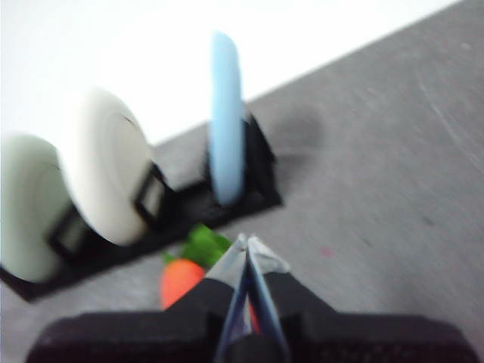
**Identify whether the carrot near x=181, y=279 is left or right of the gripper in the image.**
left

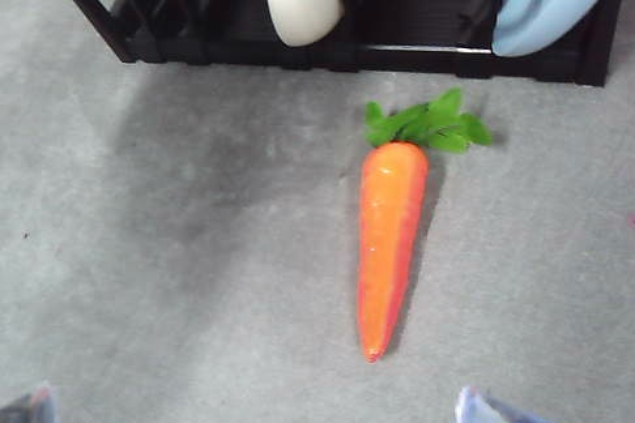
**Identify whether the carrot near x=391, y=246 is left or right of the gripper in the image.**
right

